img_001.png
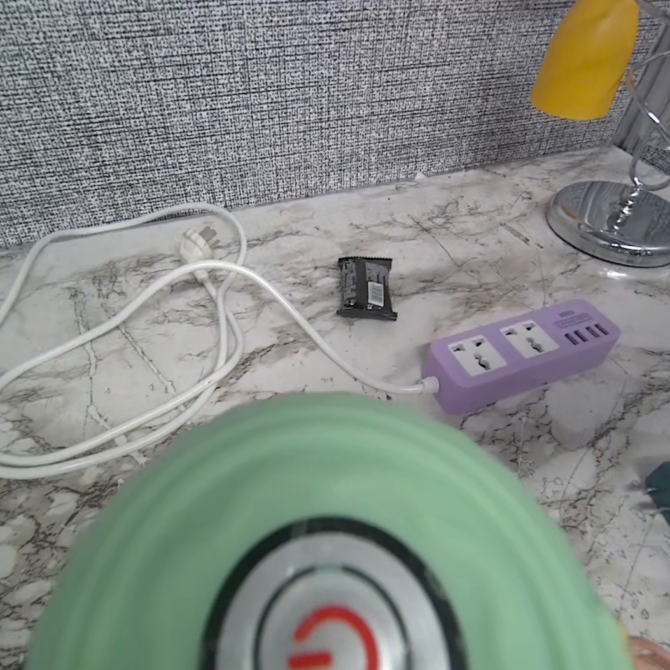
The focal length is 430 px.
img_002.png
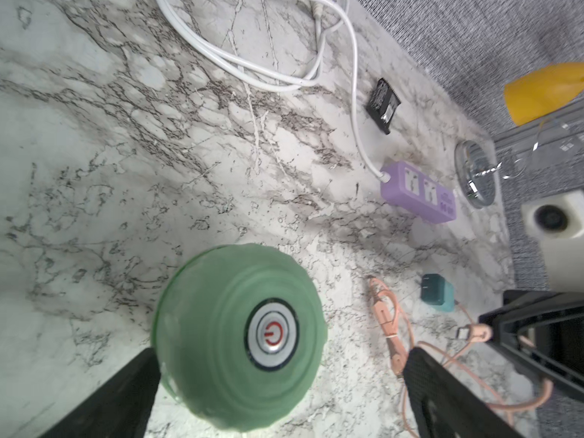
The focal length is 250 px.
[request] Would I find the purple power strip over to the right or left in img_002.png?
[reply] right
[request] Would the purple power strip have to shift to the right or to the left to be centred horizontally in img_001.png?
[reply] left
